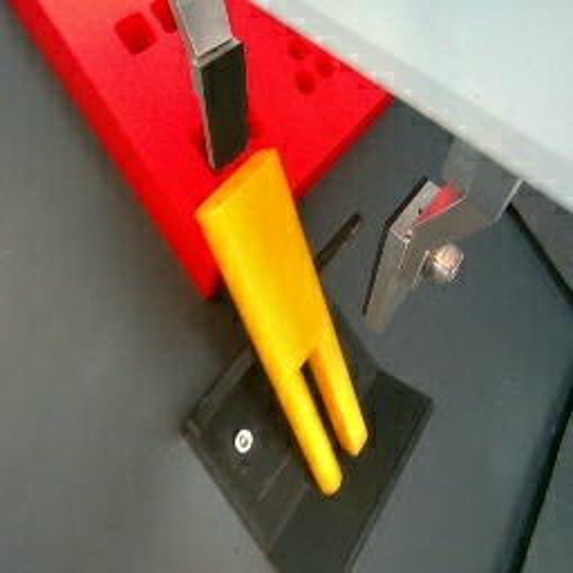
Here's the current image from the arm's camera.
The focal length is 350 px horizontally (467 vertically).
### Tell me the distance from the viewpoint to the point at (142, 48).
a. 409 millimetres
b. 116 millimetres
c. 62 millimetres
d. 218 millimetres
d

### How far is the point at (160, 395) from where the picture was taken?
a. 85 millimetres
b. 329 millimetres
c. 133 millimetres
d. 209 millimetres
d

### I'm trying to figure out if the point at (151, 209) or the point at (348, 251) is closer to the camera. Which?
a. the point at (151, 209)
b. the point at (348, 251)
a

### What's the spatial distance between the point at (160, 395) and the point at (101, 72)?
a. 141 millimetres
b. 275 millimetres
a

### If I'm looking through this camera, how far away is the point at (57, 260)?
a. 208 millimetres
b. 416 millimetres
a

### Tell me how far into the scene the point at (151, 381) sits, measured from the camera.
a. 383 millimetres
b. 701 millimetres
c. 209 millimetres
c

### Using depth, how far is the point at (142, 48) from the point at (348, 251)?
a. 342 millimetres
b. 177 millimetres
b

